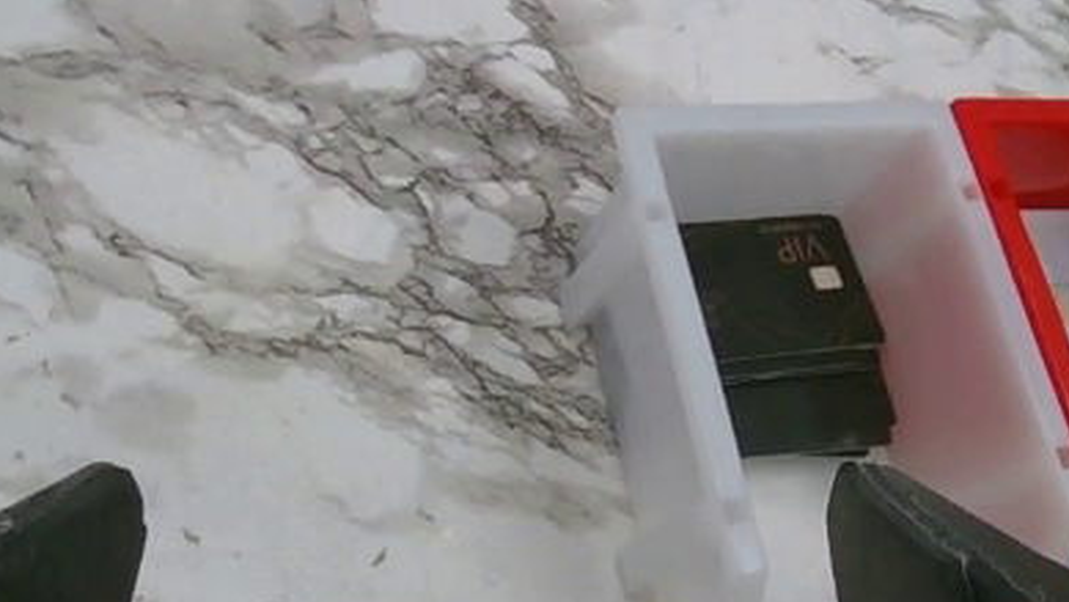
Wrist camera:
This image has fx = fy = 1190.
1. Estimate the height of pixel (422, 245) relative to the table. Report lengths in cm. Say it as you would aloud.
Zero centimetres
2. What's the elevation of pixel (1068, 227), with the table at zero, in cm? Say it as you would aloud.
Two centimetres
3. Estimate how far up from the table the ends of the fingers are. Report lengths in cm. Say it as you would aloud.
Twenty-two centimetres
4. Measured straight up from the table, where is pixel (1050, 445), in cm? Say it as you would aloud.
Eight centimetres
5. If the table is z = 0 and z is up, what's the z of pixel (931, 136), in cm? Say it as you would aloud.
Eight centimetres
